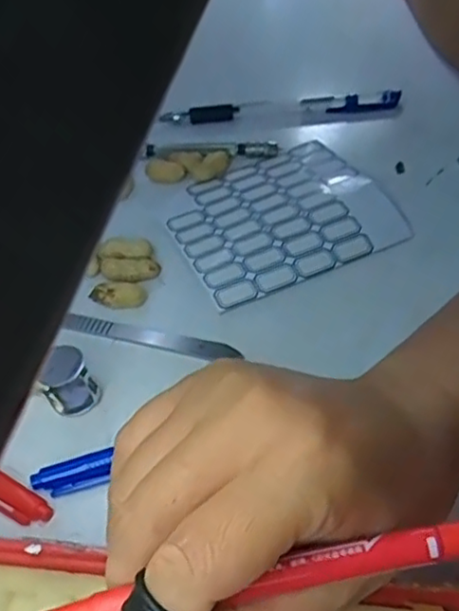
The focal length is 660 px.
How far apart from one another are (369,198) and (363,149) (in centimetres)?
5.0

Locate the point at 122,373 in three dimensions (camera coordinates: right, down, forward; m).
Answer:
(-0.054, 0.034, 0.328)

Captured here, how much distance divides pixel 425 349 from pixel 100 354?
16.7cm

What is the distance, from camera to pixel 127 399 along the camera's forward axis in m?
0.318

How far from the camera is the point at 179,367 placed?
326 mm

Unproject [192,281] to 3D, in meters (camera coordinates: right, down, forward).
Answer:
(-0.020, -0.012, 0.357)

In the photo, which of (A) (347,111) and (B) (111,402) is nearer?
(B) (111,402)

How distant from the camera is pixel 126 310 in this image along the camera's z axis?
0.351m

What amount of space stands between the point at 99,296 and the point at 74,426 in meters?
0.075

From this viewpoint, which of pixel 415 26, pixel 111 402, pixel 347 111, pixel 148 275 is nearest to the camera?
pixel 111 402

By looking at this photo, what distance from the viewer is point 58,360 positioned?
30.1 centimetres

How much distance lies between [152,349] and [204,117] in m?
0.198

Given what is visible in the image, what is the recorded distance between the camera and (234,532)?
145 millimetres

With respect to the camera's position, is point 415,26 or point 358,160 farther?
point 415,26

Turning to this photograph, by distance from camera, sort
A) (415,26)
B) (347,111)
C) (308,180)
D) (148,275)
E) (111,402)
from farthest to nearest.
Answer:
(415,26) → (347,111) → (308,180) → (148,275) → (111,402)

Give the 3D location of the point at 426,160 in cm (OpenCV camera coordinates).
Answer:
(12.1, -8.8, 41.8)

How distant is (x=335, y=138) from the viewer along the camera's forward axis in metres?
0.436

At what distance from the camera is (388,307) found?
34.5 cm

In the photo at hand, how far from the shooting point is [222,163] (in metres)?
0.421

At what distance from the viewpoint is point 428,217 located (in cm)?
38.3

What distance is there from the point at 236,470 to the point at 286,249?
0.716 feet

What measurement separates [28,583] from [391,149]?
0.323 m

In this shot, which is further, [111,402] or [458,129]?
[458,129]
